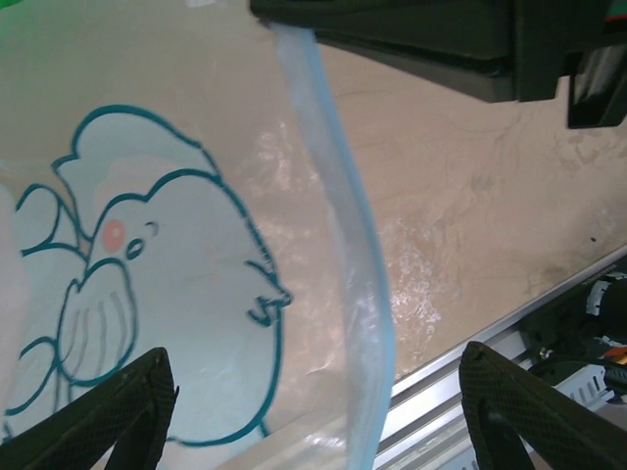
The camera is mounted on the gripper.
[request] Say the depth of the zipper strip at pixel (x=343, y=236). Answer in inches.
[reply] 12.4 in.
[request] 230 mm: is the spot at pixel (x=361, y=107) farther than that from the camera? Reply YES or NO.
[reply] YES.
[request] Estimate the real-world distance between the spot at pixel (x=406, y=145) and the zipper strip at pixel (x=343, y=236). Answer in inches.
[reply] 3.8 in.
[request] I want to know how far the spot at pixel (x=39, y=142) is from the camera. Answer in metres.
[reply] 0.262 m.
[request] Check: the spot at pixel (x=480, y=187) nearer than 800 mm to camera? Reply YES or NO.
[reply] YES.
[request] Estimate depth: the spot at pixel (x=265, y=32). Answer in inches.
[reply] 11.8 in.
